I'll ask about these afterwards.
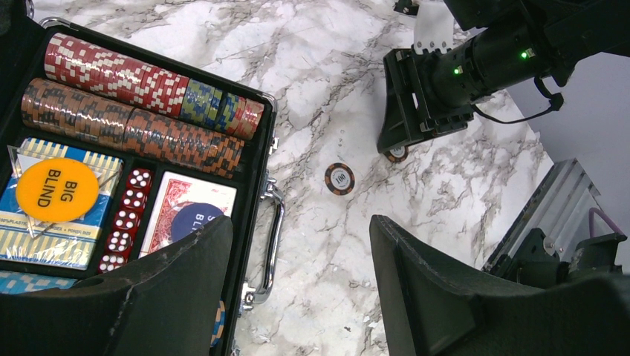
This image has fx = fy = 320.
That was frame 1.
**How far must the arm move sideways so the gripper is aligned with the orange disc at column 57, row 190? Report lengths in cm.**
18.4 to the left

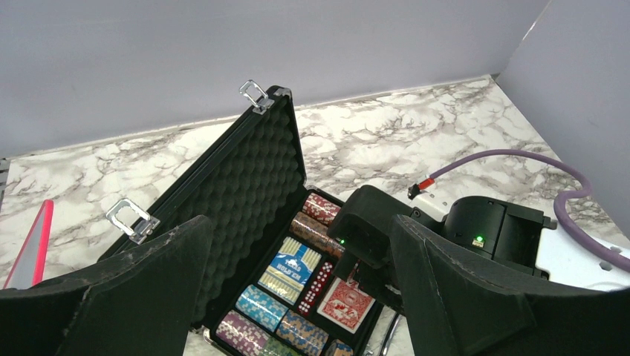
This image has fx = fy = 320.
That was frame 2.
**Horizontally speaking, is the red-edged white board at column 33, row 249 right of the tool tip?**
No

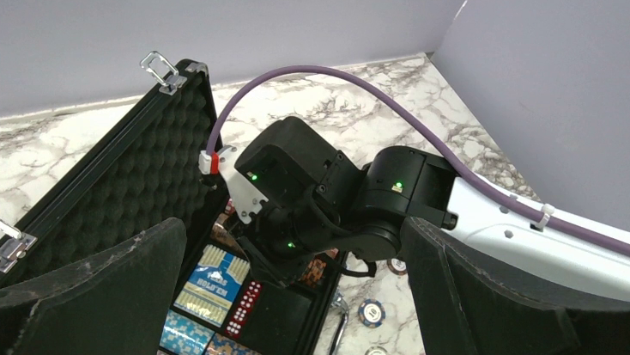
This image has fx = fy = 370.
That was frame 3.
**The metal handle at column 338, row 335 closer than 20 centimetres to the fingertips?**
No

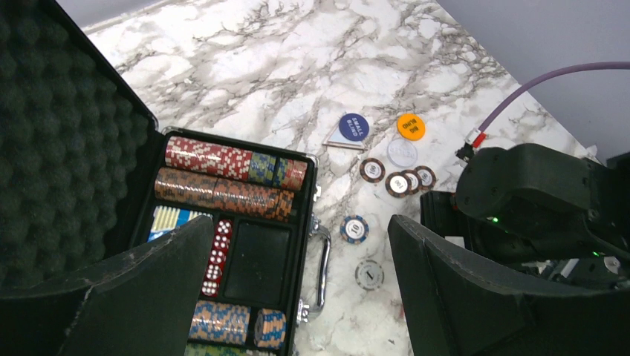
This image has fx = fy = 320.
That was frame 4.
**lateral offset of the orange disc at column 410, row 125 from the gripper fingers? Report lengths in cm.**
16.2 to the right

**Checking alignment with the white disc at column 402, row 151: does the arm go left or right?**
right

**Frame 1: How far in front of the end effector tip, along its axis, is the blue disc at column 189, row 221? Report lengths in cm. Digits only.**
6.9

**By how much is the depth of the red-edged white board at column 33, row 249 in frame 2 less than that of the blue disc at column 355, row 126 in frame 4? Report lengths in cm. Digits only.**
19.6

